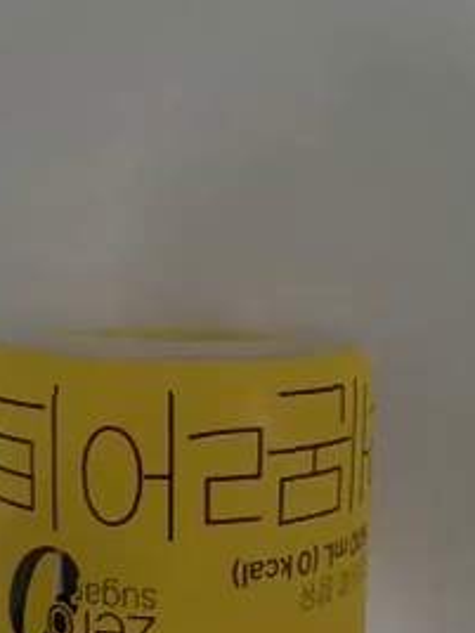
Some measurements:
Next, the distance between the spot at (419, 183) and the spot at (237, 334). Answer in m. roughly 0.045 m
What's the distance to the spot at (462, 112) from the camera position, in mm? roughly 176 mm
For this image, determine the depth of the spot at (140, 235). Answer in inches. roughly 7.2 in
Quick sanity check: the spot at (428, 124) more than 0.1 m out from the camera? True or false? true
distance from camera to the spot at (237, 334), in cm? roughly 18.2 cm
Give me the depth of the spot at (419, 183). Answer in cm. roughly 17.8 cm
